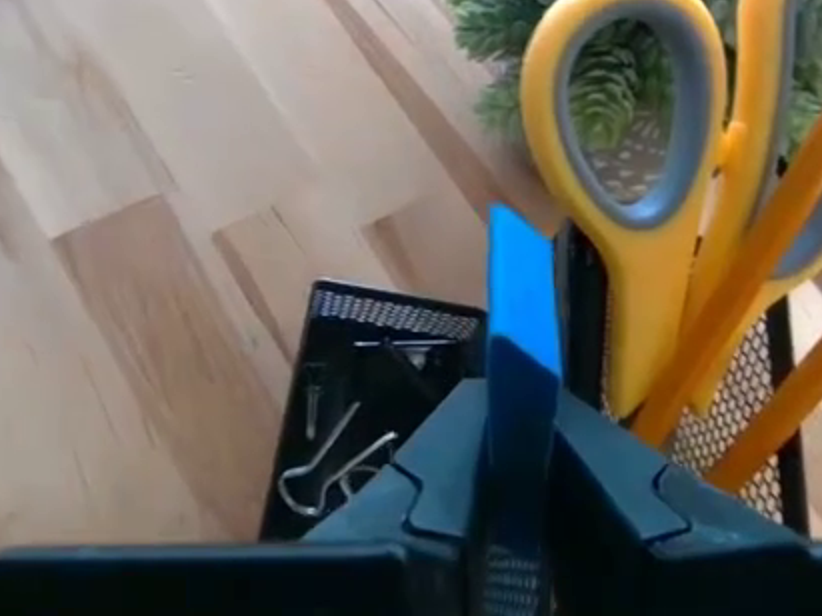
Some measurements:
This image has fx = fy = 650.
Lining the jaws up with the yellow-handled scissors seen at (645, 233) requires a translation of 2.7 centimeters right and 2.3 centimeters up.
The fingertips would draw even with the yellow-handled scissors after a forward move of 2.8 centimeters.
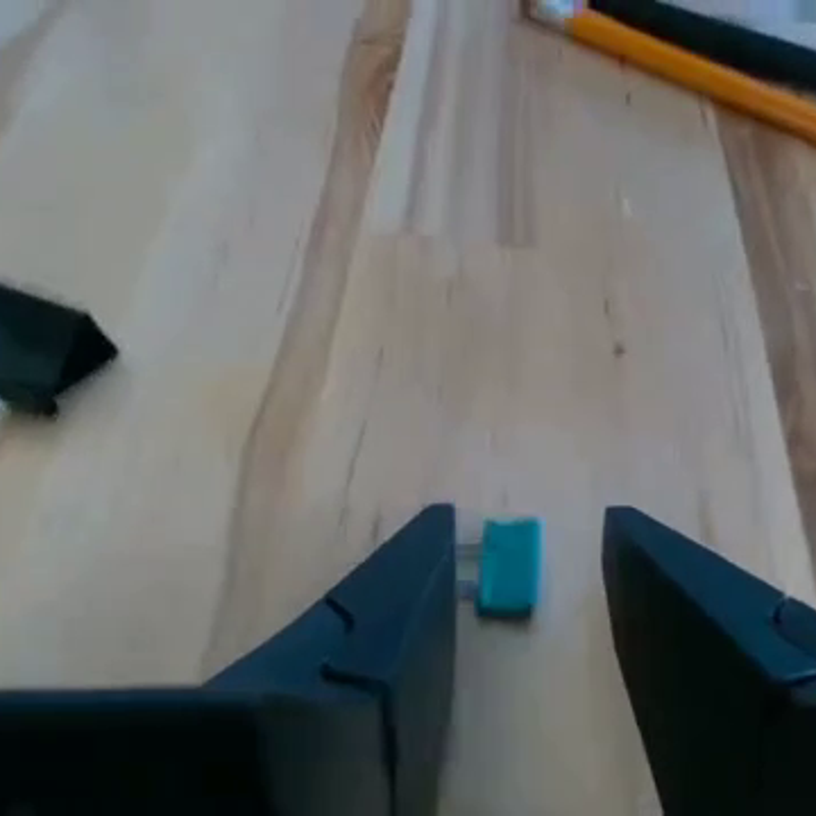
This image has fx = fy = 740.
Lining the jaws up with the black binder clip seen at (5, 341) requires a translation of 9.3 centimeters left and 2.1 centimeters up.
The fingertips would draw even with the black binder clip seen at (5, 341) after a forward move of 3.0 centimeters.
